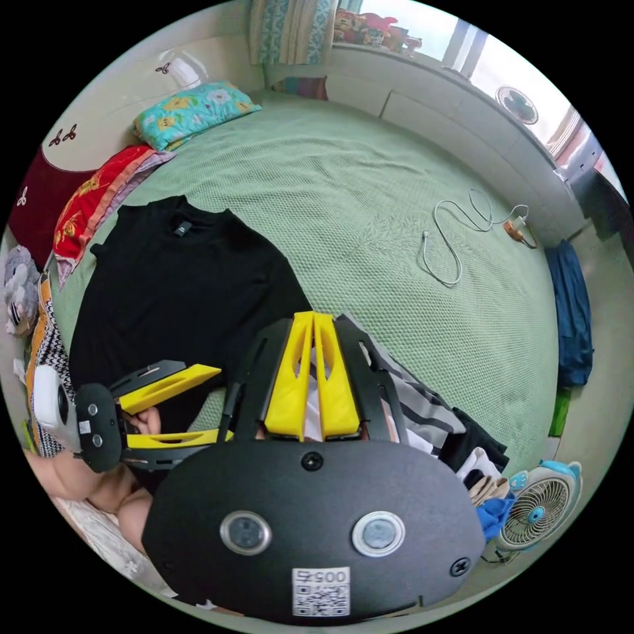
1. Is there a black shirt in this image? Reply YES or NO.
YES
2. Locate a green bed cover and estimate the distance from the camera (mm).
x=370, y=198, 334mm
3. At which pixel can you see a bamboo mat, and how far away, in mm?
I'd need a view that shows the bamboo mat, and this one doesn't.
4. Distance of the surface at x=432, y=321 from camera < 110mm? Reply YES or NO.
NO
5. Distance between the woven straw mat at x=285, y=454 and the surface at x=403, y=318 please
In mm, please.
This photo doesn't show any woven straw mat.
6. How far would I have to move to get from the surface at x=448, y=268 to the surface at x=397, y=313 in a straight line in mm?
The distance is about 173mm.
